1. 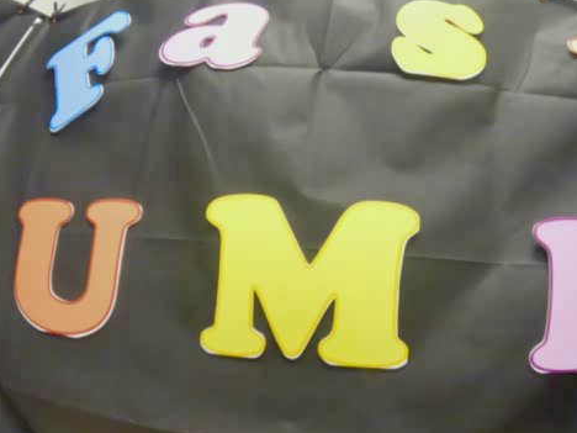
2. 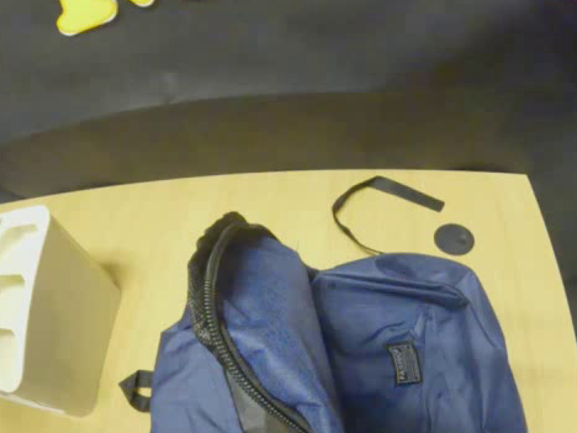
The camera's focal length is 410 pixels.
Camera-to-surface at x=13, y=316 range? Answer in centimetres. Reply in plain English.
From the viewpoint of this photo, the surface at x=13, y=316 is 40.1 cm away.
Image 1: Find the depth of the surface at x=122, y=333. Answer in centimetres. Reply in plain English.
From where the picture was taken, the surface at x=122, y=333 is about 69.5 cm away.
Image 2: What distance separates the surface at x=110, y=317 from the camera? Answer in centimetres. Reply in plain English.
The surface at x=110, y=317 has a depth from the camera of 53.9 cm.
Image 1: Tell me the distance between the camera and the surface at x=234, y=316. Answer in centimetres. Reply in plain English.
The scene depth at the surface at x=234, y=316 is 67.1 cm.
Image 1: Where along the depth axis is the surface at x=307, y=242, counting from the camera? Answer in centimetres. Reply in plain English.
The range from the camera to the surface at x=307, y=242 is 68.6 cm.
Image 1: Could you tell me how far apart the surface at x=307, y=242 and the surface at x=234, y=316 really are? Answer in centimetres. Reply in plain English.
The surface at x=307, y=242 and the surface at x=234, y=316 sit about 18.9 cm from each other.
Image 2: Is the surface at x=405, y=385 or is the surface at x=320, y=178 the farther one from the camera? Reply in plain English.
Depth comparison of the surface at x=405, y=385 and the surface at x=320, y=178: the farther is the surface at x=320, y=178.
